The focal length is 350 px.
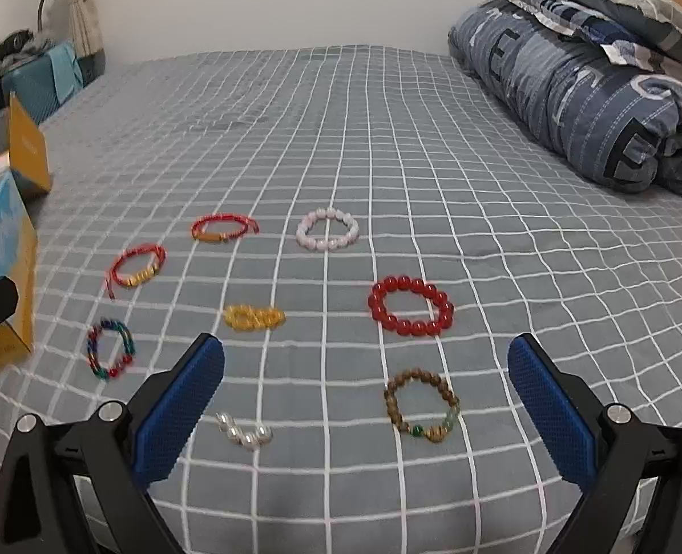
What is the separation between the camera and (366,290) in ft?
1.103

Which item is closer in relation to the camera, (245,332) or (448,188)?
(245,332)

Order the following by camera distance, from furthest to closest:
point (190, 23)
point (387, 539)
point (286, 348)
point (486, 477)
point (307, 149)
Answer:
point (190, 23) → point (307, 149) → point (286, 348) → point (486, 477) → point (387, 539)

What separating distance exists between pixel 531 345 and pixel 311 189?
41.2cm

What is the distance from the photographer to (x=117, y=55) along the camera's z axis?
3.347 feet

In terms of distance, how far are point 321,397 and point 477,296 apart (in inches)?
7.13

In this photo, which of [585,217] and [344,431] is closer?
[344,431]

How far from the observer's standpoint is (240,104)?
789 mm

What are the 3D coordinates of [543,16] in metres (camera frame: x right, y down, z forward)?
(0.458, -0.592, 0.542)

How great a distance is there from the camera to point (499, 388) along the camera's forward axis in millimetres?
255

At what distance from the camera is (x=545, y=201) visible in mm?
444

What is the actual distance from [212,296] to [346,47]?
1084 millimetres

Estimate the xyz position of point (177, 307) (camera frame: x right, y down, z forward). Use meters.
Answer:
(-0.158, 0.032, 0.314)

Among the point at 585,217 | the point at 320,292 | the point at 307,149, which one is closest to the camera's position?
the point at 320,292

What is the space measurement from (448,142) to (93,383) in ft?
2.215

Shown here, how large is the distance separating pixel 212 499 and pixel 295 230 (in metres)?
0.295

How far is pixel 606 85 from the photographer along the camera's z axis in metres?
0.406

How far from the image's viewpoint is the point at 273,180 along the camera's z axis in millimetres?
493

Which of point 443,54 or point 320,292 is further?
point 443,54

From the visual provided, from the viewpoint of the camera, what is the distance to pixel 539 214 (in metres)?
0.420

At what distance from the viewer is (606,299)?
12.06 inches

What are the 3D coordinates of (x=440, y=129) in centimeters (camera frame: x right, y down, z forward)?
(21.0, -31.1, 67.8)

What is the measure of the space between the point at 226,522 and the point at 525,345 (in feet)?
0.693
